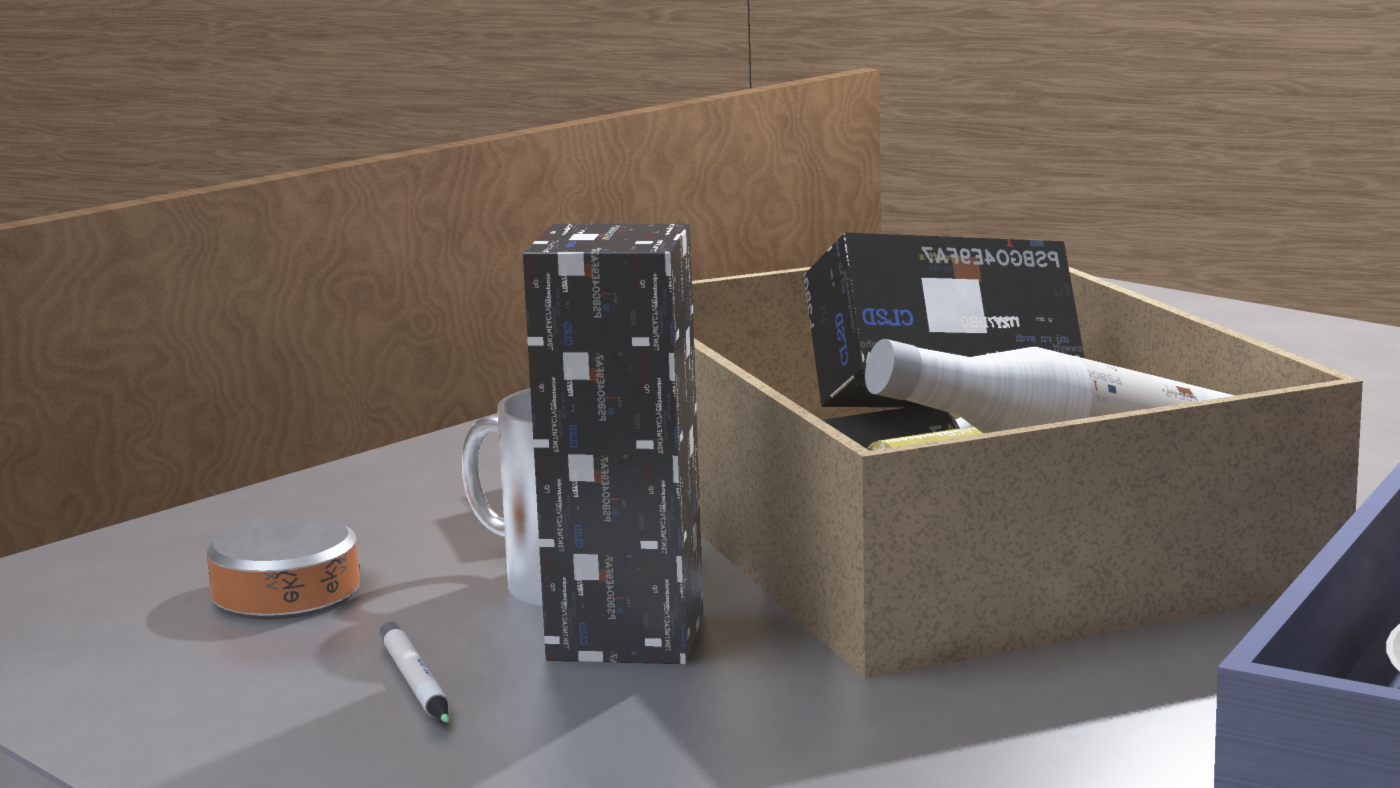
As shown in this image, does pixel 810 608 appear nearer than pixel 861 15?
Yes

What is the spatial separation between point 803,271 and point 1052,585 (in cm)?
40.3

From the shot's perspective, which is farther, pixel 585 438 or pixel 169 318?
pixel 169 318

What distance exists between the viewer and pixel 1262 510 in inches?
46.83

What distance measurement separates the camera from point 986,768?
102.1cm

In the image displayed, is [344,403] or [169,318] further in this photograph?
[344,403]

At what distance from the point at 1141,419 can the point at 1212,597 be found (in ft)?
0.387

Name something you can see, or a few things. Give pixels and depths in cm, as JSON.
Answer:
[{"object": "marker", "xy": [415, 671], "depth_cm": 112.3}, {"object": "can", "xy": [283, 567], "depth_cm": 122.0}]

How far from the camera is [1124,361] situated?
141.0 cm

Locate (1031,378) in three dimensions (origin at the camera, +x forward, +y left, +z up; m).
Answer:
(1.177, -0.178, 0.008)

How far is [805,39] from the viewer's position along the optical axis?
3933 mm

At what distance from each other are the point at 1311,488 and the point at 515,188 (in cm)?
81.2

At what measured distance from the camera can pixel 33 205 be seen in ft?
15.595

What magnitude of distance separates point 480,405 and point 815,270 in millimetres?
538

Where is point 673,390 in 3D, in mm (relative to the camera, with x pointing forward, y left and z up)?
(1108, 13, 2)

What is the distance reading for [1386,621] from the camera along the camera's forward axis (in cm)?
116.5

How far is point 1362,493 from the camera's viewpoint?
4.513ft

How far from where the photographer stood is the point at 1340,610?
107.3 cm
